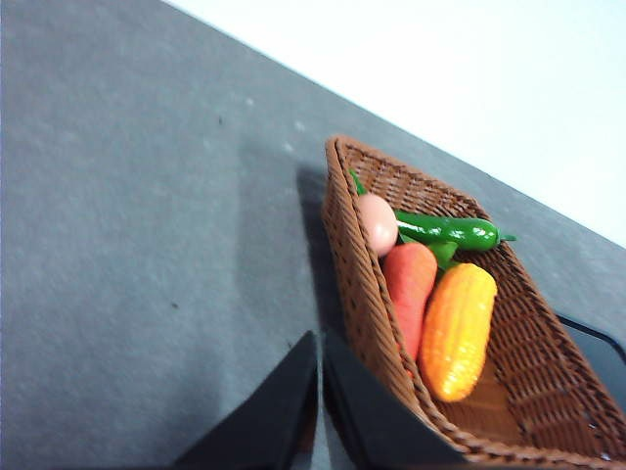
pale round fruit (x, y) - (378, 224)
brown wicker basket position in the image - (548, 372)
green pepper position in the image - (449, 232)
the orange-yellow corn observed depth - 0.292 m
